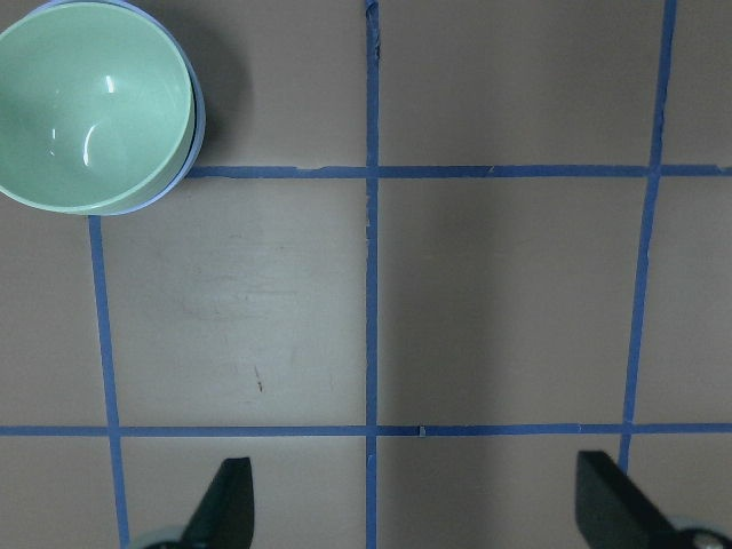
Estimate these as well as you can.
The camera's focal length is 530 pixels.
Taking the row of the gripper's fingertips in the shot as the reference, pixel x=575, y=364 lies above it.
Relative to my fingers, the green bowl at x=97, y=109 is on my left.
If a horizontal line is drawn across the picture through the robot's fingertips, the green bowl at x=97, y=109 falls above it.
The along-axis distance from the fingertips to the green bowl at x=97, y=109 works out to 11.4 inches.
